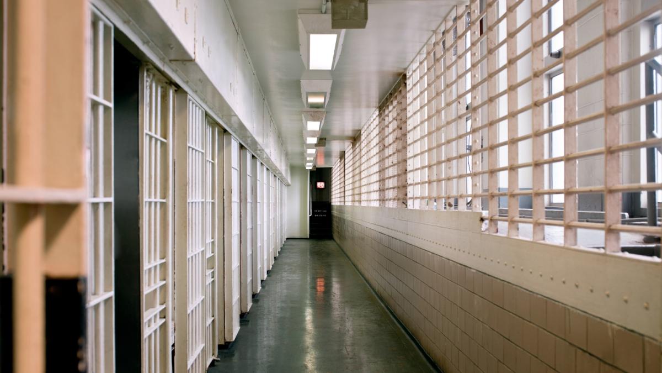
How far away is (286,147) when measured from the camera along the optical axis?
1353cm

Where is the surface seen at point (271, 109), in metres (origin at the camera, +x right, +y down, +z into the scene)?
(-1.13, -1.44, 8.16)

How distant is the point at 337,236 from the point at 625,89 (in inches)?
499

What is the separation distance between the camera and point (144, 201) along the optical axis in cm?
254

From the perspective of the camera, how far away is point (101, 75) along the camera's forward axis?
6.37ft

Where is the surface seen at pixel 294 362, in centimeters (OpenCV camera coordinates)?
(-37, 182, 449)

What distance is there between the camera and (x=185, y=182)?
3.23 metres

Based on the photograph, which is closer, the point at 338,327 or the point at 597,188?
the point at 597,188

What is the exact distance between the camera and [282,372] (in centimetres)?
420

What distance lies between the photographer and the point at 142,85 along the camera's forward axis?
2553 mm

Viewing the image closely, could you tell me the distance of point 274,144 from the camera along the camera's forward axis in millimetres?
9438

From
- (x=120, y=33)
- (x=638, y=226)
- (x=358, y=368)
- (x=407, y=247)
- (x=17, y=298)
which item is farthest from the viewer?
(x=407, y=247)

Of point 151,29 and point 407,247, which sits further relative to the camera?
point 407,247

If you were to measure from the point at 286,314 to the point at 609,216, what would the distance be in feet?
17.4

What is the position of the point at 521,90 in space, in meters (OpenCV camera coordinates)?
(3.51, -1.77, 8.01)

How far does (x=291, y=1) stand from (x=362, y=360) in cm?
360

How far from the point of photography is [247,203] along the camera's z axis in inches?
251

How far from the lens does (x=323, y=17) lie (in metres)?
3.81

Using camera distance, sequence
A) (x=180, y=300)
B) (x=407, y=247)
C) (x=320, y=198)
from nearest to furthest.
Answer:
(x=180, y=300) < (x=407, y=247) < (x=320, y=198)

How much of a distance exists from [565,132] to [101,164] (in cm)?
228

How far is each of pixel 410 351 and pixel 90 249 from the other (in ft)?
12.6

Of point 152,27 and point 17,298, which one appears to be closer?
point 17,298

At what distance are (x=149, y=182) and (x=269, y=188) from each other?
8275mm
